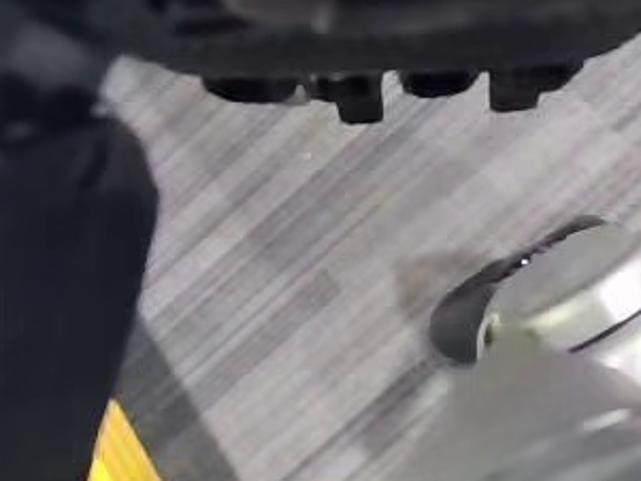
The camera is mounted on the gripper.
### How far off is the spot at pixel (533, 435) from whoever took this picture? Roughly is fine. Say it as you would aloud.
Ten centimetres.

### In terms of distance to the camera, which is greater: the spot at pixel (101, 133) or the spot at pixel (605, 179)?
The spot at pixel (605, 179).

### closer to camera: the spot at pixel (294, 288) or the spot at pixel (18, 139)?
The spot at pixel (18, 139).

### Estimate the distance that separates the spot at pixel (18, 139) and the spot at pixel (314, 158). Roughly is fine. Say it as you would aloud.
Sixty-three centimetres.

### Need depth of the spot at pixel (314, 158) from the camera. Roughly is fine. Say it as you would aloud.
Sixty-eight centimetres.

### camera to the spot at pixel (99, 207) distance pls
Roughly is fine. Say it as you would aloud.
Seven centimetres.

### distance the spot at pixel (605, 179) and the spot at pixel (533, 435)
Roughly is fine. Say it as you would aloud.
Fifty-six centimetres.

